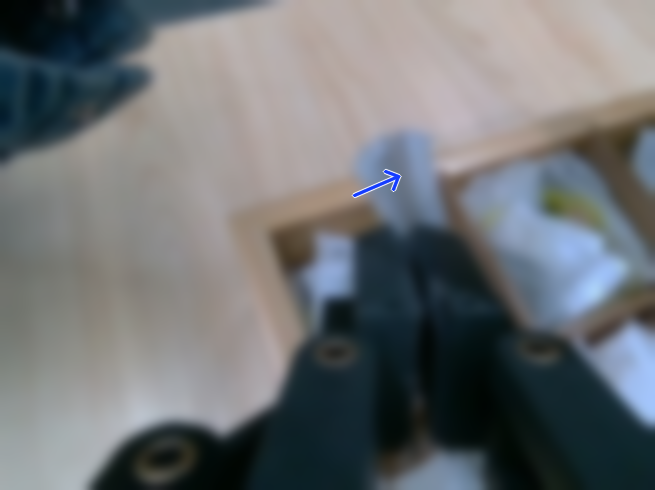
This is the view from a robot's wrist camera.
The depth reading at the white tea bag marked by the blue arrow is 10 centimeters.
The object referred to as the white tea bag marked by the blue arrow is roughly 2 centimeters long.
